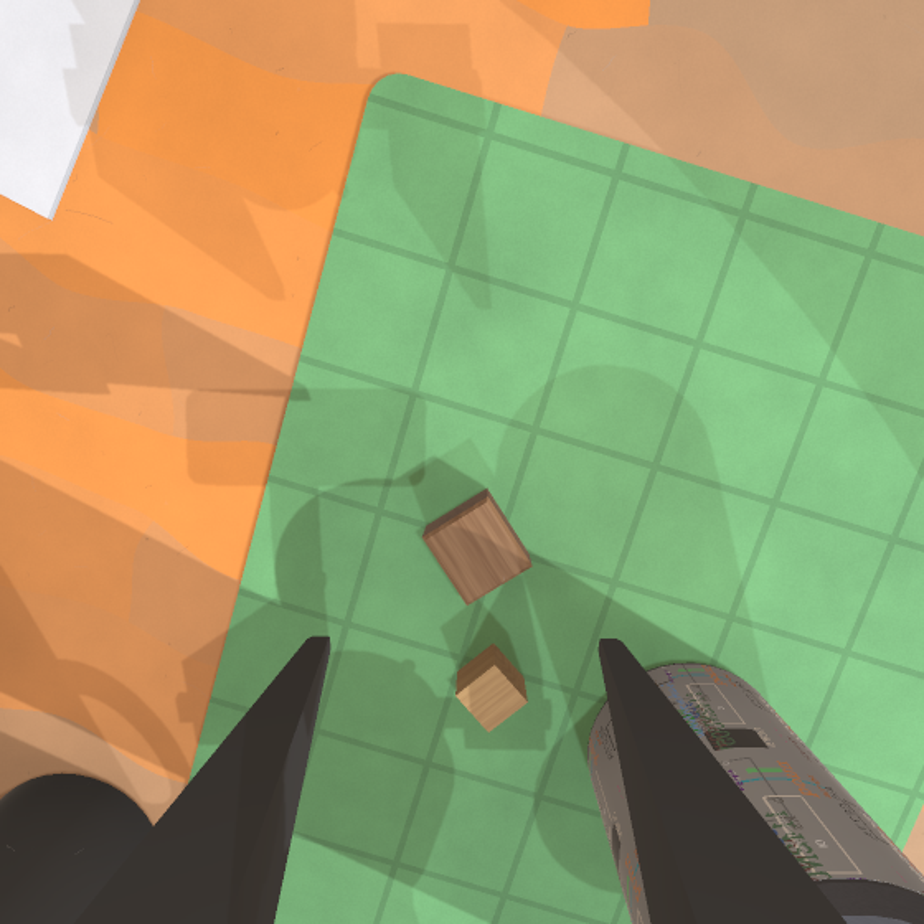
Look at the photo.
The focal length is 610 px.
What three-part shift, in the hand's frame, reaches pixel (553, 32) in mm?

29 millimeters right, 137 millimeters up and 146 millimeters forward, relative to the hand.

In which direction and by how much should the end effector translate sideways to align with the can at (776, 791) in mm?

Roughly 81 millimeters right for the can at (776, 791).

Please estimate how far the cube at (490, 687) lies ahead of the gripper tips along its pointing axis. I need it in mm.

Close to 46 millimeters.

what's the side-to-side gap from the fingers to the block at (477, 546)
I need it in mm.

My estimate is 4 millimeters right.

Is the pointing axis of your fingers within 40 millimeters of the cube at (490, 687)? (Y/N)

N

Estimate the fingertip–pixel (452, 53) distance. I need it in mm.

The fingertips are 194 millimeters from pixel (452, 53).

